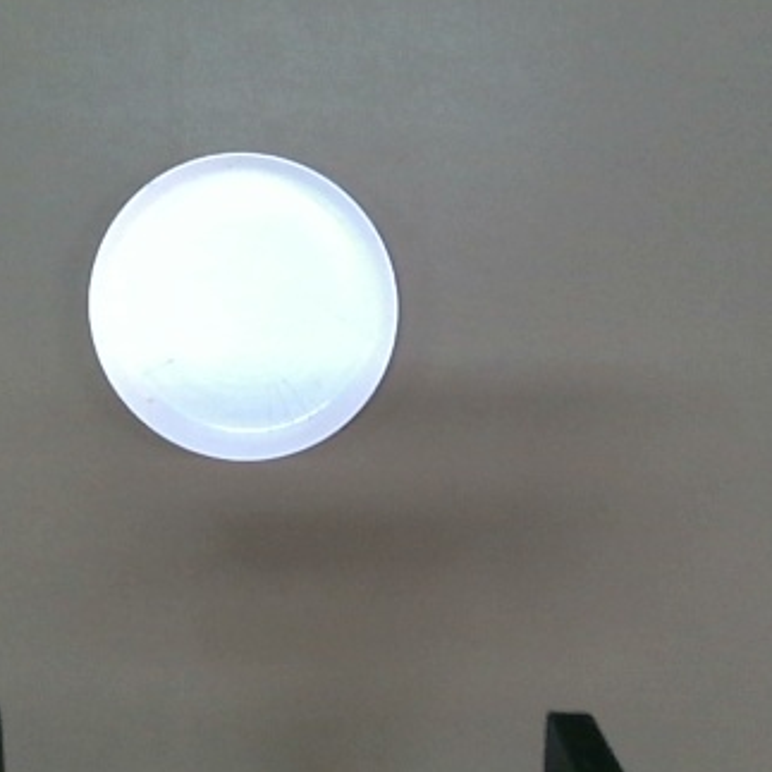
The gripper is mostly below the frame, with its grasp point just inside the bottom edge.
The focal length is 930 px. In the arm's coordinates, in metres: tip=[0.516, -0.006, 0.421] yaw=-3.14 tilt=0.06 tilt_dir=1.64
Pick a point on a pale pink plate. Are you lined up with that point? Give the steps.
Pale pink plate: at (244, 307)
Where the gripper would land: (316, 378)
Gap right in the image ~ -0.044 m
Gap up in the image ~ 0.044 m
Image right, in the arm's axes = (cos(yaw), sin(yaw)) = (cos(-3.14), sin(-3.14)) = (-1.000, -0.002)
Image up, in the arm's axes = (-sin(yaw), cos(yaw)) = (0.002, -1.000)
Move = gap right * image right + gap up * image up = -0.044 * (-1.000, -0.002) + 0.044 * (0.002, -1.000) = (0.044, -0.044) m
Target = tip + move = (0.516, -0.006) + (0.044, -0.044) = (0.560, -0.050) m
Distance to move = sqrt(0.044**2 + (-0.044)**2) = 0.062 m
Lined up (within 0.02 m)? 0.062 >= 0.02, so no
